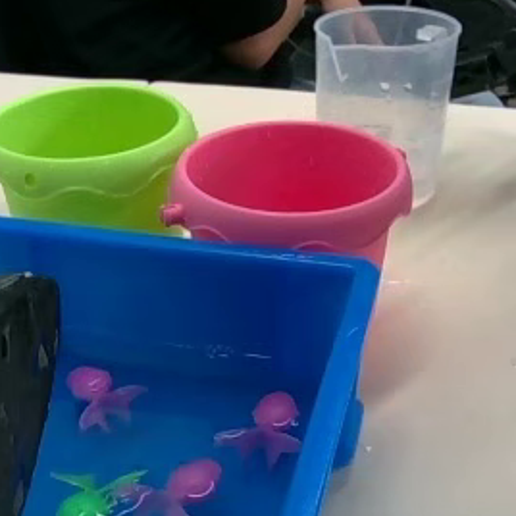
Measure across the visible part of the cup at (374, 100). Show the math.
Physical size ~ 8.2 cm
Endpoints: (314, 90), (445, 112)
Size in the image = sqrt((445 - 314)**2 + (112 - 90)**2) = 133 px
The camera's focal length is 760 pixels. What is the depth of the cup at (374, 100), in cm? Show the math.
Depth = focal length * physical size / size in the image = 760 * 8.2 / 133 = 46.9 cm
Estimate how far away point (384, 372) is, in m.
0.38
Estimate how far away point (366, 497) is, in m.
0.31
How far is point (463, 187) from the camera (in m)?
0.51
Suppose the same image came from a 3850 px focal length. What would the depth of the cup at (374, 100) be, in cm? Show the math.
Depth = focal length * physical size / size in the image = 3850 * 8.2 / 133 = 237.4 cm
